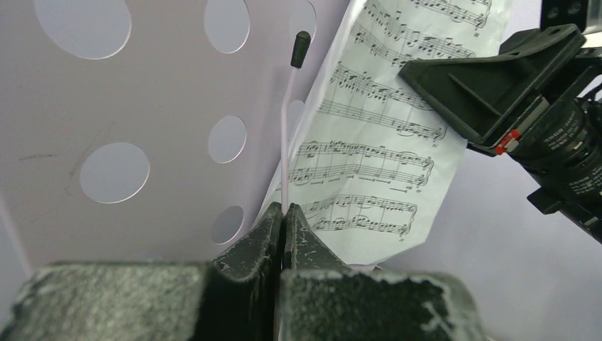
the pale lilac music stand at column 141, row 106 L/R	Left.
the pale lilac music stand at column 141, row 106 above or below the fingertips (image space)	Above.
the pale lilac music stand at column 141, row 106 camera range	4.1 inches.
